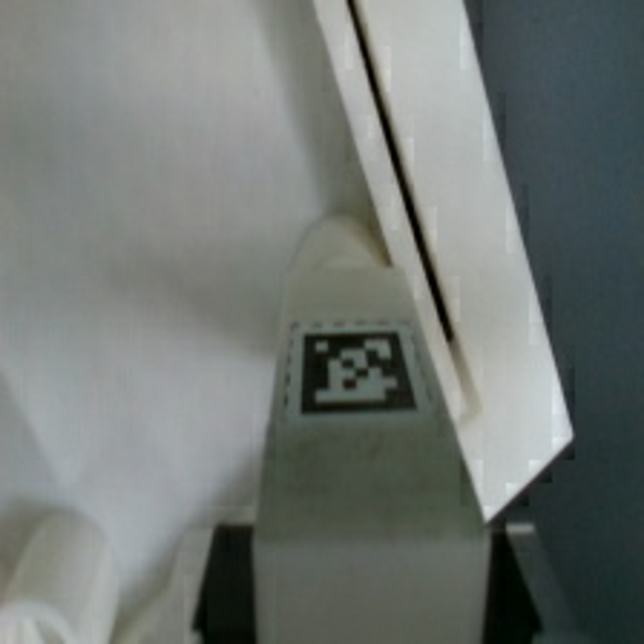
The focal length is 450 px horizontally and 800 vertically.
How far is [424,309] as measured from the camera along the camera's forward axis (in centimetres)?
11.9

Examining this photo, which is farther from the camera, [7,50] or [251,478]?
[251,478]

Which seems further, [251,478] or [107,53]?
[251,478]

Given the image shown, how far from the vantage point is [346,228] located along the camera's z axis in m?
0.13

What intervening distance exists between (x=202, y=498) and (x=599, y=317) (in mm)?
138

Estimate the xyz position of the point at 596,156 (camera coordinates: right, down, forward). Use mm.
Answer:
(83, -28, 140)

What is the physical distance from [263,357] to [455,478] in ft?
0.30

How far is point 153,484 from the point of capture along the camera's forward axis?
0.16 meters

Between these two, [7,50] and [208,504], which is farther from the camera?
[208,504]

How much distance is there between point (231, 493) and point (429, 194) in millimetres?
91

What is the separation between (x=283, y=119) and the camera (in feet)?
0.44

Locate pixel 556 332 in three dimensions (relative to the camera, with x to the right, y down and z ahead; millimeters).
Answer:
(76, 3, 151)

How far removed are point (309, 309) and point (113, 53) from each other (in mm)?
78

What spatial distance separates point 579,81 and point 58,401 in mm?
172

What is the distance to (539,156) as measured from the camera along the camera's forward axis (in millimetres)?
139

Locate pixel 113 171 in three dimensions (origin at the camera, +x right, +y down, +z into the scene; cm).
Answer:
(-6.3, -2.4, 13.5)

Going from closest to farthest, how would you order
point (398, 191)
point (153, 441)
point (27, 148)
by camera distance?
point (398, 191) → point (27, 148) → point (153, 441)

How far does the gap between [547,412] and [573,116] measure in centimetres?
5.2

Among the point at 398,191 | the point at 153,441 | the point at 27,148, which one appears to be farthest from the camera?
the point at 153,441

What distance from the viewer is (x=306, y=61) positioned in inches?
5.12

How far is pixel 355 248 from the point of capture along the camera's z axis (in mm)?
122

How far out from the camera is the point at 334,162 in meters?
0.14

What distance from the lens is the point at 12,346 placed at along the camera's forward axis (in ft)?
0.48
